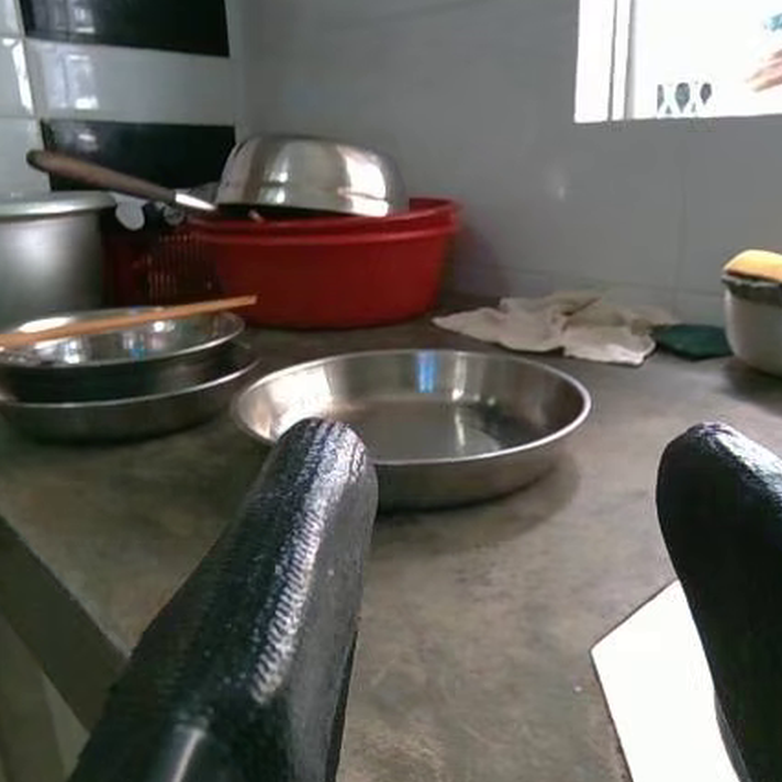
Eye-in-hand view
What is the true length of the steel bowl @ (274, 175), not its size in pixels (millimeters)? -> 176
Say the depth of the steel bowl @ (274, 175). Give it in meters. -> 0.724
